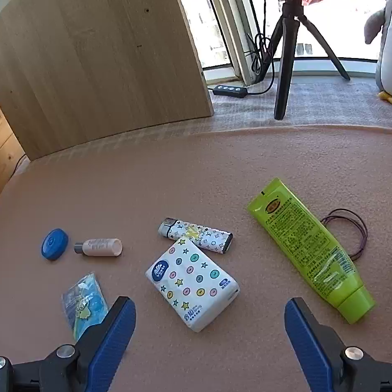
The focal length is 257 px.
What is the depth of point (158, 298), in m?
0.247
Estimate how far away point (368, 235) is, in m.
0.214
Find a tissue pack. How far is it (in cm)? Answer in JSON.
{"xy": [192, 290], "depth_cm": 21.0}
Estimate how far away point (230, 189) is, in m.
0.294
